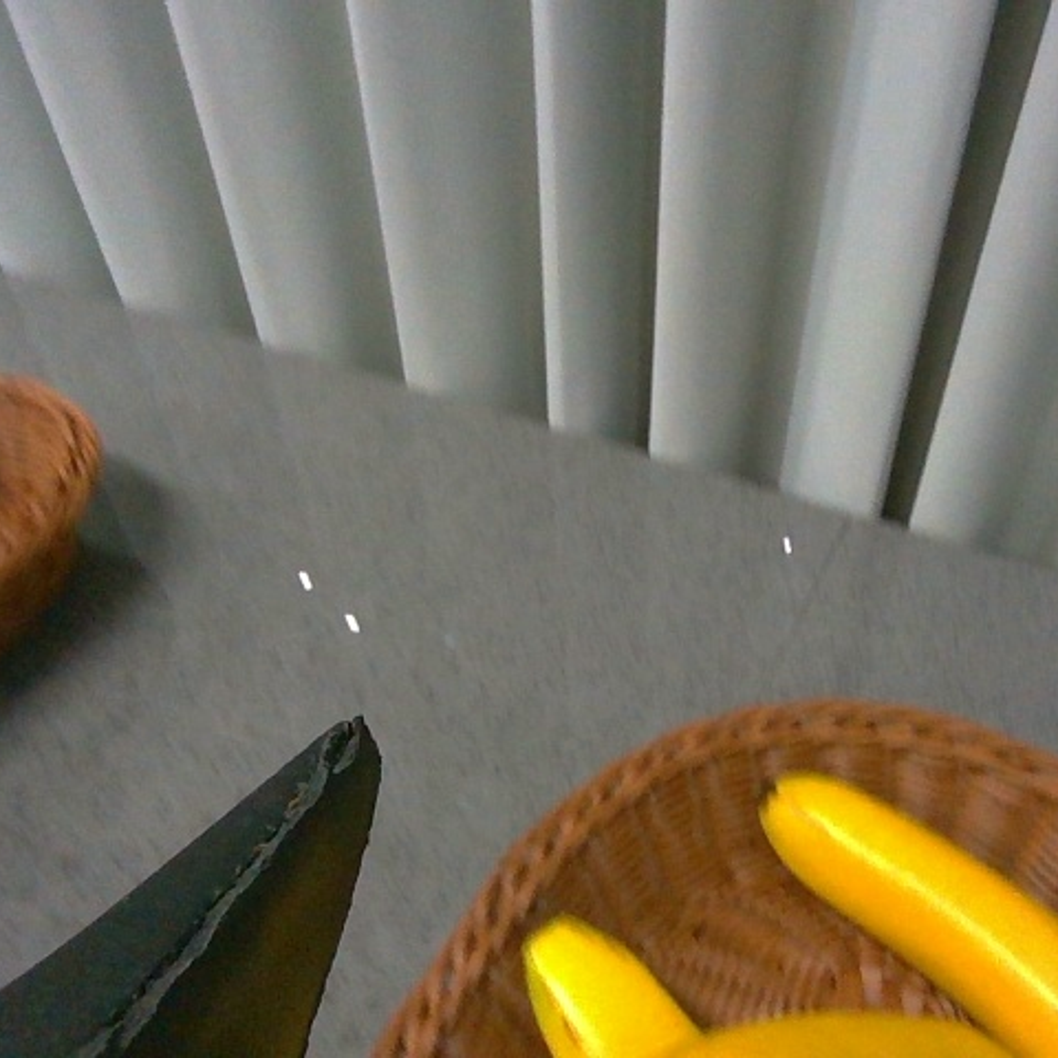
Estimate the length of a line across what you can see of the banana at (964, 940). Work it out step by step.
Physical size ≈ 4.0 cm
Endpoints: (933, 979), (1011, 883)
Size in pixels = √((1011 - 933)² + (979 - 883)²) = 124 px
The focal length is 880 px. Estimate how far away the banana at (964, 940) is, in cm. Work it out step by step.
Distance = focal length · physical size / size in pixels = 880 · 4.0 / 124 = 28.4 cm
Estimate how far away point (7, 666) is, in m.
0.412
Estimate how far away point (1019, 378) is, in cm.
44.6
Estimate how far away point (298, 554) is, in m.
0.480
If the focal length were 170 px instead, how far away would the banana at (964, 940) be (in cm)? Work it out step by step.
Distance = focal length · physical size / size in pixels = 170 · 4.0 / 124 = 5.5 cm
